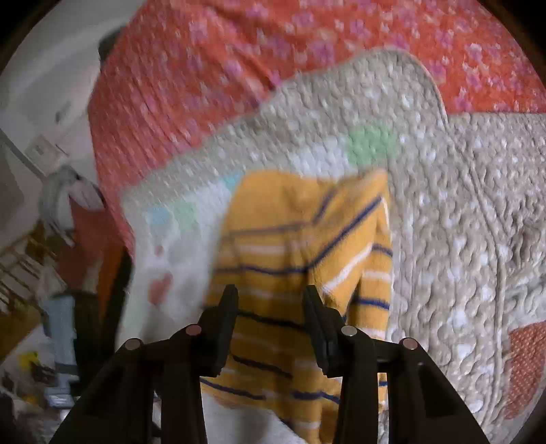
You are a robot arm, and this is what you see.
the spot at (x=133, y=100) range from camera: 14 inches
the spot at (x=226, y=154) camera range: 14 inches
the spot at (x=258, y=283) range from camera: 8 inches
the spot at (x=147, y=139) distance to camera: 16 inches
